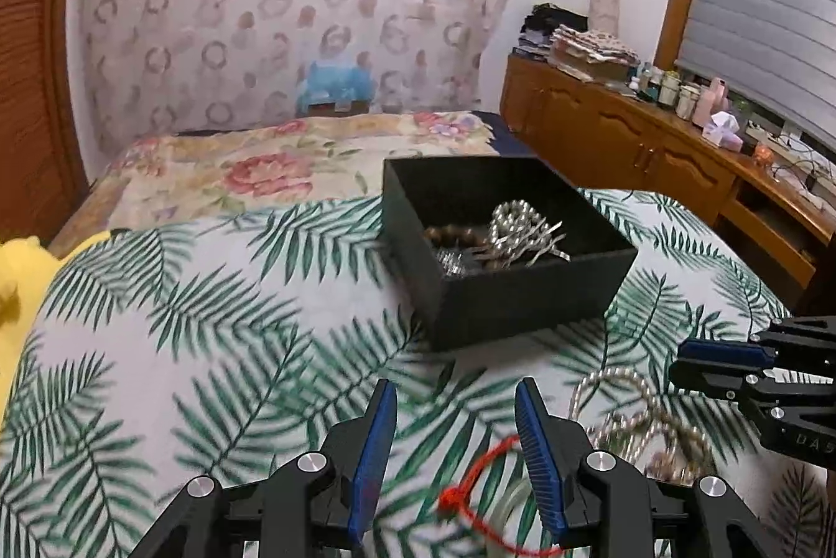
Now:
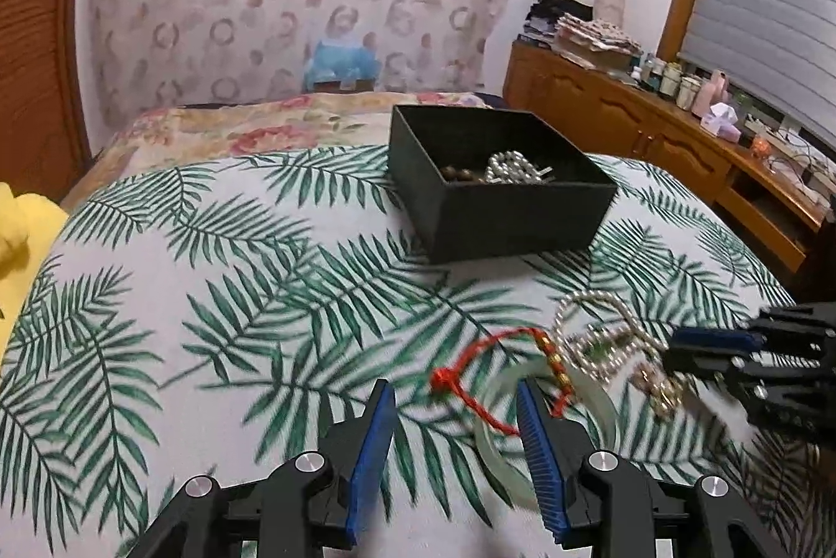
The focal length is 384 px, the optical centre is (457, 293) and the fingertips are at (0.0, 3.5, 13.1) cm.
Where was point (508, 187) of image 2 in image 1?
[513, 272]
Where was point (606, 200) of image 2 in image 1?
[624, 269]
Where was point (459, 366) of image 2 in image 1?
[468, 483]
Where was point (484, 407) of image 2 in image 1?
[496, 526]
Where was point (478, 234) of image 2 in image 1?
[483, 320]
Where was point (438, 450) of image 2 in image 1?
out of view
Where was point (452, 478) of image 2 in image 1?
out of view
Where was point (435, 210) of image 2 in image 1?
[435, 298]
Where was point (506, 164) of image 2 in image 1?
[511, 216]
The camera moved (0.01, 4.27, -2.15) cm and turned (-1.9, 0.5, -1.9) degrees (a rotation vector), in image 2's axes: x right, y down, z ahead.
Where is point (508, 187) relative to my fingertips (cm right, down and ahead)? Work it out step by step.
Same point in image 1: (513, 272)
Lens distortion: small
Without the rotation = (513, 272) rotated by (1.9, -0.5, 1.9) degrees = (511, 261)
Shift in y = 261 - 187 = 74 px
Pixels from centre = 261 - 293 = -32 px
Depth = (focal length * move down - pixels from centre * move ahead) / shift = (384 * 4.27 - (-32) * (-2.15)) / 74 = (1639.68 - 68.8) / 74 = 1570.88 / 74 = 21.2 cm
Right of the camera ≈ 2.9 cm
Down from the camera ≈ -6.1 cm
Offset = (right, down, depth) - fingertips = (2.9, -6.1, 21.2) - (0.0, 3.5, 13.1) = (2.9, -9.6, 8.1) cm
Would the fingertips close on that exact spot? no
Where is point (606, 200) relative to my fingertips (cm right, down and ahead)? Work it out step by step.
Same point in image 1: (624, 269)
Lens distortion: too large to triangulate
Estimated depth ≈ 24.0 cm
Right of the camera ≈ 10.1 cm
Down from the camera ≈ -6.3 cm
Offset = (right, down, depth) - fingertips = (10.1, -6.3, 24.0) - (0.0, 3.5, 13.1) = (10.1, -9.8, 10.9) cm
Would the fingertips close on that exact spot? no
